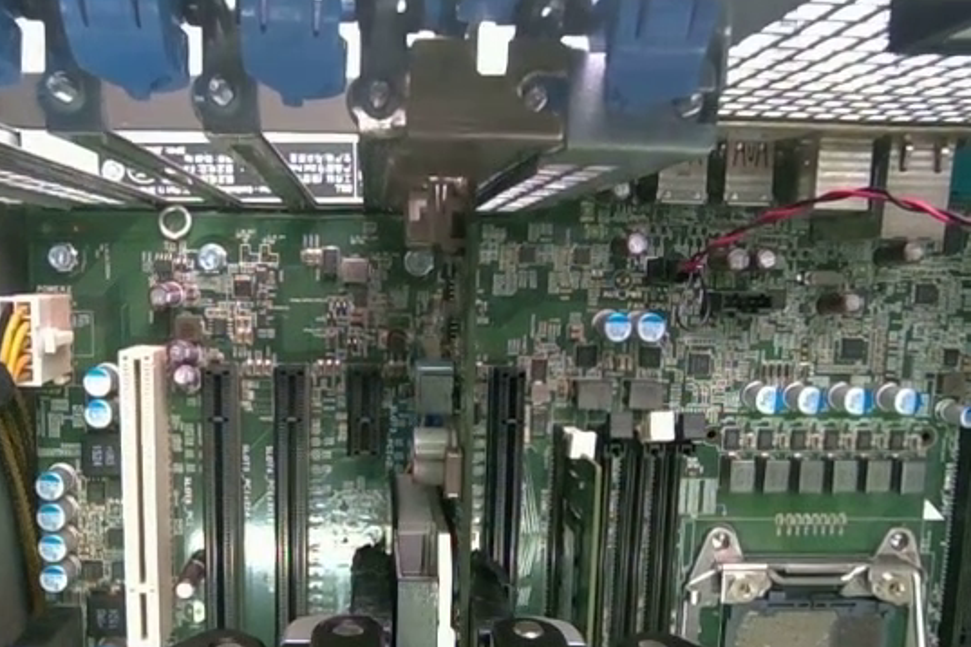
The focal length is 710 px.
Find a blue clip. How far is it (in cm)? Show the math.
Position in the image: (293, 18)
Edge pixels: (241, 41), (340, 35)
Span in the image = sqrt((340 - 241)**2 + (41 - 35)**2) = 99 px
Physical span ~ 1.2 cm
Depth = focal length * physical span / span in the image = 710 * 1.2 / 99 = 8.6 cm
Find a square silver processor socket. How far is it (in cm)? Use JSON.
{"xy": [800, 608], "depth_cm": 21.6}
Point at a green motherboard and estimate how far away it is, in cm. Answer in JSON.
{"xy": [320, 300], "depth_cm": 20.4}
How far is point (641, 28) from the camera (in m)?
0.08
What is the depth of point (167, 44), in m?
0.08
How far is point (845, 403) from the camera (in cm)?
20.6
